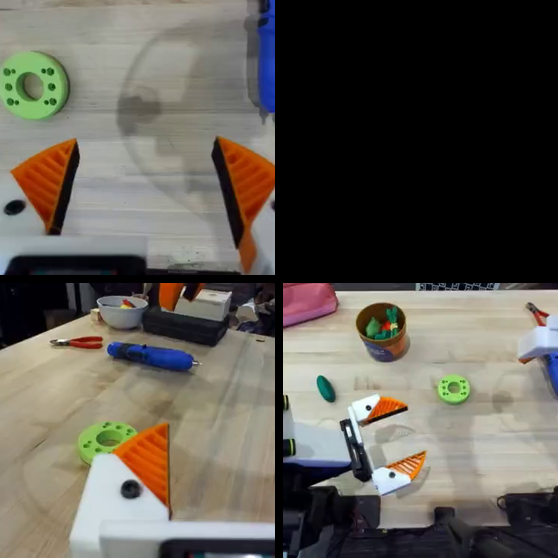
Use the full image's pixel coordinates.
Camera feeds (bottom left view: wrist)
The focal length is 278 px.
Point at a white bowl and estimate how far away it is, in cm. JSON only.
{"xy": [121, 311], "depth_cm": 79.3}
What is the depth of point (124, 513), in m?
0.12
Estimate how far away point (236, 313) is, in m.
1.47
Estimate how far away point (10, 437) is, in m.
0.42
